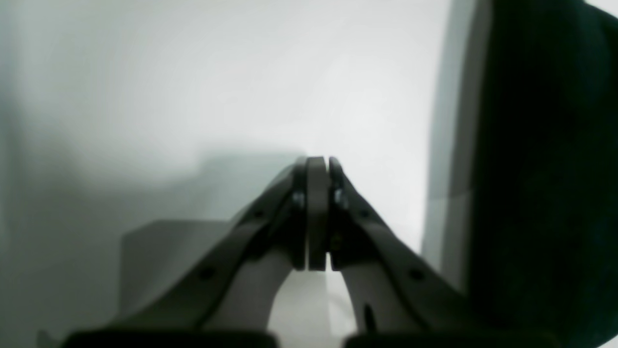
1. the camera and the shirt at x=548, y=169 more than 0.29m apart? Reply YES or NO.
NO.
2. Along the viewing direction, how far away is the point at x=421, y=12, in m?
0.13m.
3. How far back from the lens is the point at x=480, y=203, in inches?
5in.
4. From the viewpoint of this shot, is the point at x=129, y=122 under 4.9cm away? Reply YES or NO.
NO.
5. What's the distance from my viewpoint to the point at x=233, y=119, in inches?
5in.
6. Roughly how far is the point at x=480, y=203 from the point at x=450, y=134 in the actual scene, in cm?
4cm.
